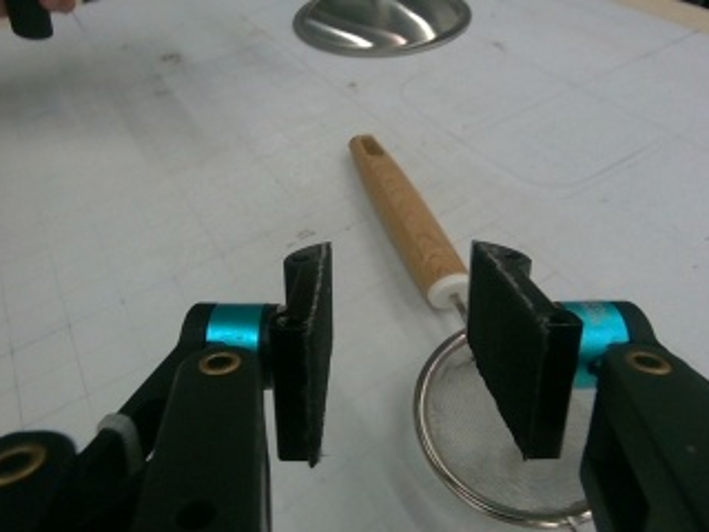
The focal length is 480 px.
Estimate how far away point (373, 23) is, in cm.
38.8
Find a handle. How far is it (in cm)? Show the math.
Location: (422, 242)
Edge pixels: (388, 231), (426, 209)
Size in pixels = sqrt((426 - 388)^2 + (231 - 209)^2) = 44 px
Real size ≈ 2.0 cm
Depth = focal length * real size / size in pixels = 480 * 2.0 / 44 = 21.8 cm
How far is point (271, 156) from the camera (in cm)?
28.1
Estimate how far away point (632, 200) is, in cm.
23.3
